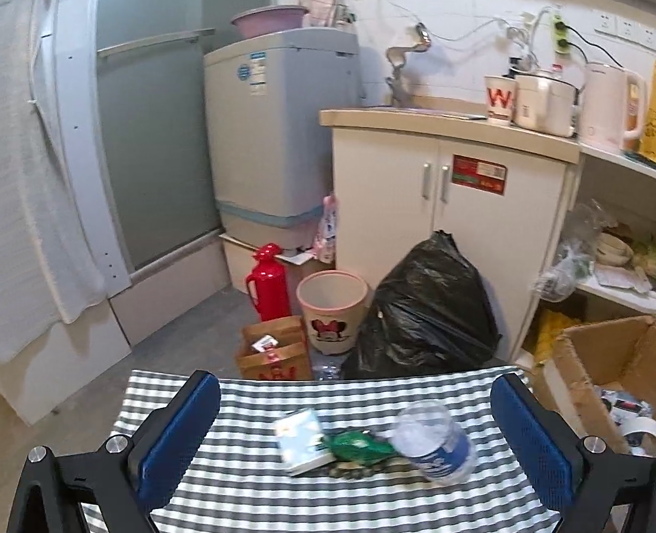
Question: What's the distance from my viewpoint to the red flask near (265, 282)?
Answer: 43 in.

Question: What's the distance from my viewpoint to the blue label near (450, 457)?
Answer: 10 in.

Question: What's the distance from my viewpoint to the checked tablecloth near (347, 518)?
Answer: 10 in.

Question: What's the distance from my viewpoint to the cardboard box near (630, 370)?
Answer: 14 in.

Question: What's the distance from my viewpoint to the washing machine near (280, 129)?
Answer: 38 in.

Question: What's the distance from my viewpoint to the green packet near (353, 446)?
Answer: 11 in.

